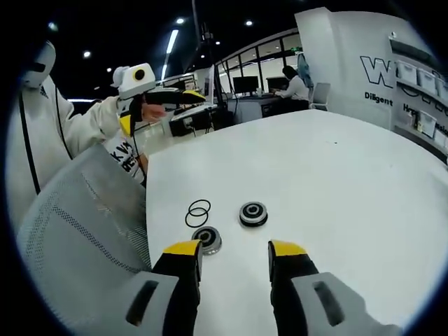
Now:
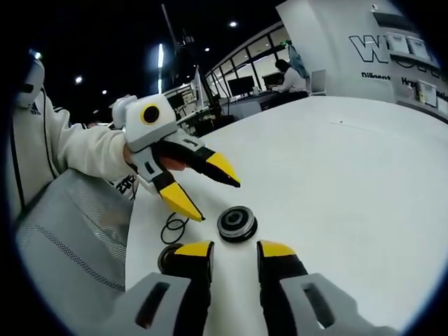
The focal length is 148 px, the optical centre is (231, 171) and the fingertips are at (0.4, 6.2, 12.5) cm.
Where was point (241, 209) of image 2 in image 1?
[258, 204]
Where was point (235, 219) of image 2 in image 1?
[253, 210]
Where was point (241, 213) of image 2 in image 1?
[258, 207]
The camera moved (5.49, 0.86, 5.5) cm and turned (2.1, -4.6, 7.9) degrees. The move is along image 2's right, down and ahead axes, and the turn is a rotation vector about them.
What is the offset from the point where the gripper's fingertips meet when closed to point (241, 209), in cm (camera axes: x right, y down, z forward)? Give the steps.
Match in image 1: (258, 204)
Lens distortion: small
With the camera's turn undone = (258, 204) rotated by (-2.1, 4.6, -7.9) degrees = (276, 205)
Disparity in x = 276 - 241 = 35 px
Pixels from centre = 276 - 231 = 45 px
Depth = (focal length * move right - pixels from centre * move ahead) / disparity = (148 * 5.49 - 45 * 5.5) / 35 = (812.52 - 247.5) / 35 = 565.02 / 35 = 16.1 cm
Right of the camera = (x - centre x) * depth / focal length = (241 - 231) * 16.1 / 148 = 1.1 cm
Down from the camera = (y - centre y) * depth / focal length = (209 - 171) * 16.1 / 148 = 4.1 cm
Offset = (right, down, depth) - fingertips = (1.1, 4.1, 16.1) - (0.4, 6.2, 12.5) = (0.7, -2.1, 3.6) cm
Is that point where the fingertips would close? no
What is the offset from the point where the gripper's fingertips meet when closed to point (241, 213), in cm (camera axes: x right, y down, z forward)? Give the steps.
Match in image 1: (258, 207)
Lens distortion: small
With the camera's turn undone = (258, 207) rotated by (-2.1, 4.6, -7.9) degrees = (276, 209)
Disparity in x = 276 - 241 = 35 px
Pixels from centre = 276 - 231 = 45 px
Depth = (focal length * move right - pixels from centre * move ahead) / disparity = (148 * 5.49 - 45 * 5.5) / 35 = (812.52 - 247.5) / 35 = 565.02 / 35 = 16.1 cm
Right of the camera = (x - centre x) * depth / focal length = (241 - 231) * 16.1 / 148 = 1.1 cm
Down from the camera = (y - centre y) * depth / focal length = (213 - 171) * 16.1 / 148 = 4.6 cm
Offset = (right, down, depth) - fingertips = (1.1, 4.6, 16.1) - (0.4, 6.2, 12.5) = (0.7, -1.6, 3.6) cm
Is that point where the fingertips would close? no
